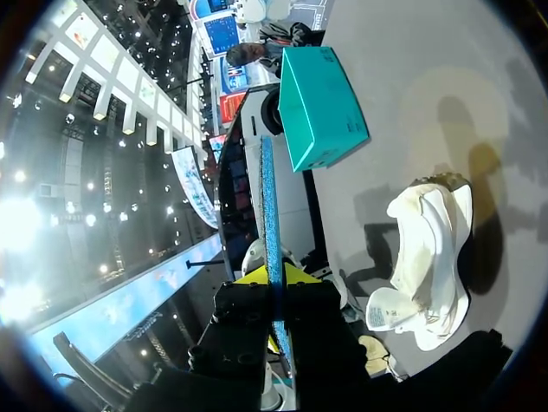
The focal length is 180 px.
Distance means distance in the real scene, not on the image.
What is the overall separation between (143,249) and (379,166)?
6.360 meters

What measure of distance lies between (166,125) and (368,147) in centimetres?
767.2

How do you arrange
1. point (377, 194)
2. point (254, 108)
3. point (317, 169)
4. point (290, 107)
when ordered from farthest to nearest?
1. point (254, 108)
2. point (317, 169)
3. point (290, 107)
4. point (377, 194)

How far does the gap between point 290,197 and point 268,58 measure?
1.927 m

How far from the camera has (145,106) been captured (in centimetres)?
474.9

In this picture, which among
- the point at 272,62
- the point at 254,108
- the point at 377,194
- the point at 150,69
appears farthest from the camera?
the point at 150,69

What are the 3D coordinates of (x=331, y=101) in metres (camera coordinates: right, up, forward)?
(0.130, 0.236, 0.356)

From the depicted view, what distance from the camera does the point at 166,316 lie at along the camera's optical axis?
4.689 meters

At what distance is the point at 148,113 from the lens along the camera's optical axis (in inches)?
194.20

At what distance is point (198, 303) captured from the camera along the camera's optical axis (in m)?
6.071

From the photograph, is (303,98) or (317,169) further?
(317,169)

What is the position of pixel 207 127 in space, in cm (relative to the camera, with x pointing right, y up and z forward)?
(-275.4, 316.7, 670.6)

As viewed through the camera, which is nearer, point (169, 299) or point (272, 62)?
point (272, 62)

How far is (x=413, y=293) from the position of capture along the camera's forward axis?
0.149m

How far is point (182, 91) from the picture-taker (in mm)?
6094

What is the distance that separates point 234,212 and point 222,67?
6674 mm

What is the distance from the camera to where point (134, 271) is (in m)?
4.141

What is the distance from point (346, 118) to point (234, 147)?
2543 mm

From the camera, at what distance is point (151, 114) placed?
5.041 metres

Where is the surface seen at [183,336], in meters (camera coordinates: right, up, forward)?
(-3.449, -4.962, 5.033)

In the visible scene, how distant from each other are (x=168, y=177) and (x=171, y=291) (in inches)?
163.02

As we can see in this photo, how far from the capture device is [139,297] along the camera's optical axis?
387.5 cm

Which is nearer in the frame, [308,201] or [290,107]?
[290,107]
